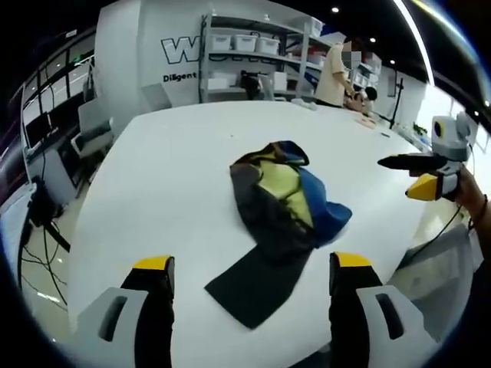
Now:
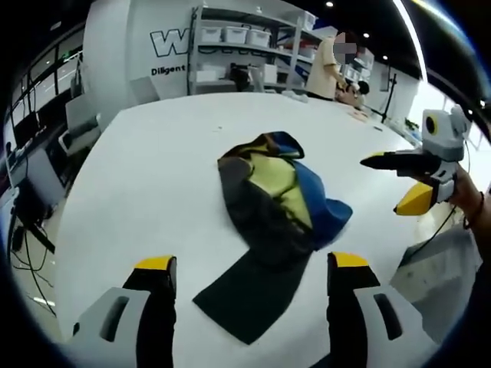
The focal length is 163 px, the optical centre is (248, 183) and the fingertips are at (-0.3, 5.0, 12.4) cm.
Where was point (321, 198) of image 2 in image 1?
[321, 201]
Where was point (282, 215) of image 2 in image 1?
[287, 215]
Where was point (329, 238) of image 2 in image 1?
[329, 237]
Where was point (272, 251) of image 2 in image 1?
[276, 247]
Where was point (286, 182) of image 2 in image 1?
[291, 187]
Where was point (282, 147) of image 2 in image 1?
[288, 155]
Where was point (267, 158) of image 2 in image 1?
[275, 165]
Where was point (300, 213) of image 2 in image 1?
[303, 214]
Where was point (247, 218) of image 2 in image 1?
[256, 218]
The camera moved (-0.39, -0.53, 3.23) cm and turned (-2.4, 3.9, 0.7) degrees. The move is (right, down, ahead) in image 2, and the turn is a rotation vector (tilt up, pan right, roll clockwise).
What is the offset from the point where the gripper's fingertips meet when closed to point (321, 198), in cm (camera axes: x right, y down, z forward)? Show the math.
Same point in image 1: (321, 201)
Lens distortion: too large to triangulate
Depth ≈ 22.5 cm
Right of the camera ≈ 10.8 cm
Down from the camera ≈ 2.1 cm
Offset = (right, down, depth) − fingertips = (10.8, 2.1, 22.5) − (-0.3, 5.0, 12.4) = (11.1, -2.9, 10.1) cm
Would the fingertips close on that exact spot? no
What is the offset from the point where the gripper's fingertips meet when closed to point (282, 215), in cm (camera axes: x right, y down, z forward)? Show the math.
Same point in image 1: (287, 215)
Lens distortion: small
Without the rotation = (287, 215) rotated by (2.4, -3.9, -0.7) degrees = (276, 207)
Shift in y = 207 − 215 = -8 px, too small to triangulate
Depth ≈ 23.7 cm
Right of the camera ≈ 5.1 cm
Down from the camera ≈ 4.6 cm
Offset = (right, down, depth) − fingertips = (5.1, 4.6, 23.7) − (-0.3, 5.0, 12.4) = (5.4, -0.4, 11.3) cm
Would the fingertips close on that exact spot? no
